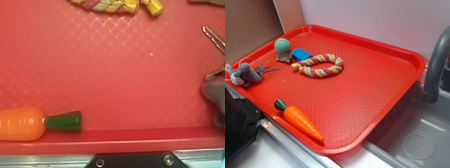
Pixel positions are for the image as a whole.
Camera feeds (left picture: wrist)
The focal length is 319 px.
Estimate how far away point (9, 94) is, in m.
0.285
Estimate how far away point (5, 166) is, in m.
0.288
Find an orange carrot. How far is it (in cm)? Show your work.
Position in the image: (11, 124)
Opposite edges: (11, 109), (11, 140)
Size in the image = 140 - 109 = 31 px
Physical size ≈ 2.6 cm
Distance = focal length · physical size / size in the image = 319 · 2.6 / 31 = 26.8 cm
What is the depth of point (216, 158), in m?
0.283
